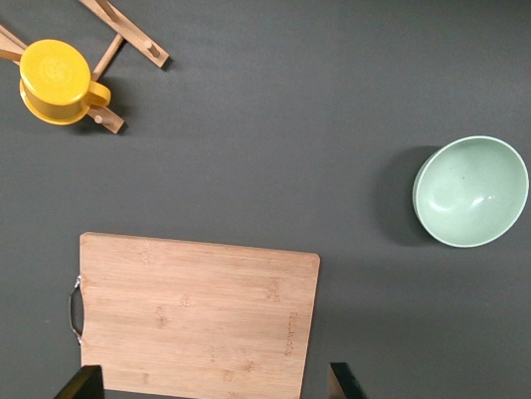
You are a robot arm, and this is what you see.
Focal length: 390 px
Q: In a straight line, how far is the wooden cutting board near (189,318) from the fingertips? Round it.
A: 40 centimeters away.
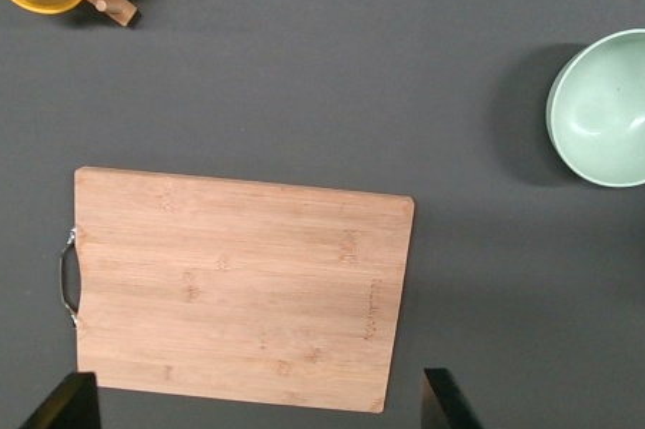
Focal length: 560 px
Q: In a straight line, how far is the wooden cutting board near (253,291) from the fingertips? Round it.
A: 40 centimeters away.
